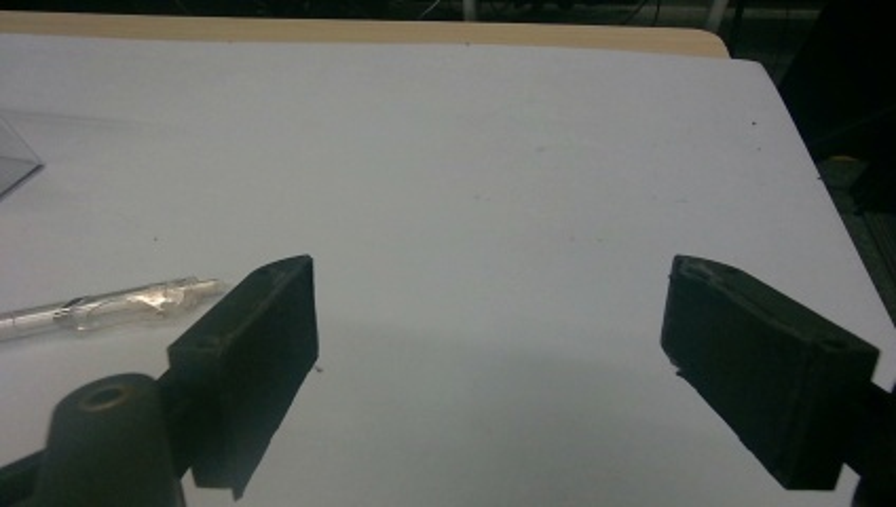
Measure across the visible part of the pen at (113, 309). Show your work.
Actual size: about 1.5 cm
Edges: (110, 291), (116, 326)
Size in pixels = sqrt((116 - 110)^2 + (326 - 291)^2) = 36 px
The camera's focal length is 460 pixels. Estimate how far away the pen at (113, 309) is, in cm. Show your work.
Distance = focal length * actual size / size in pixels = 460 * 1.5 / 36 = 19.2 cm
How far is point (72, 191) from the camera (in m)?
0.26
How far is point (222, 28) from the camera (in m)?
0.45
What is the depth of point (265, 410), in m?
0.08
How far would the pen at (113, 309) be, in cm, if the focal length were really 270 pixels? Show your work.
Distance = focal length * actual size / size in pixels = 270 * 1.5 / 36 = 11.2 cm
